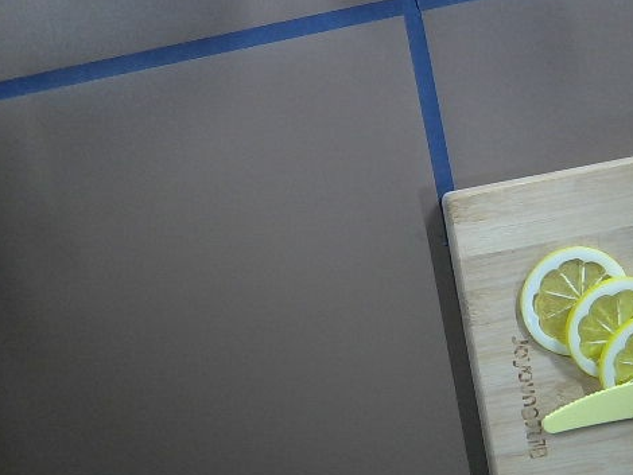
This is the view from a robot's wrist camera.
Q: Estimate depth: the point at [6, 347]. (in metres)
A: ~0.365 metres.
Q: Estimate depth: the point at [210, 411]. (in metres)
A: ~0.360 metres.
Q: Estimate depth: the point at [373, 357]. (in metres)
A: ~0.353 metres.
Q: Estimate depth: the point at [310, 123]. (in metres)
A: ~0.346 metres.
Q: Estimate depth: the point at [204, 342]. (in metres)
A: ~0.358 metres.
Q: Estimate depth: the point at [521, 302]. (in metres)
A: ~0.330 metres.
